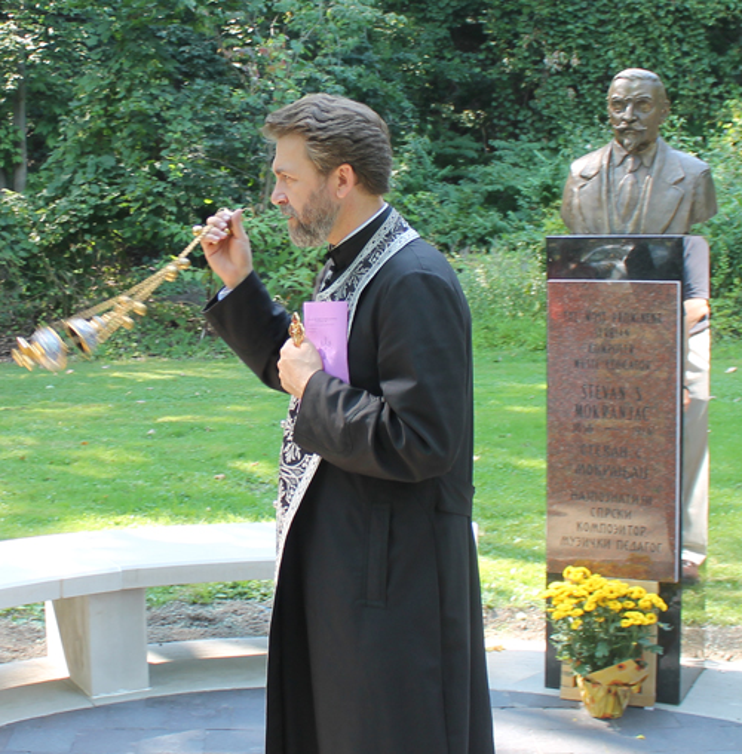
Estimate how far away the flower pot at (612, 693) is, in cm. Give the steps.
Endpoints: (580, 694), (647, 674)
True span ≈ 24.6 cm
Span in the image = √((647 - 580)² + (694 - 674)²) = 70 px
Focal length ≈ 1000 px
Distance from the camera = focal length × true span / span in the image = 1000 × 24.6 / 70 = 351.4 cm
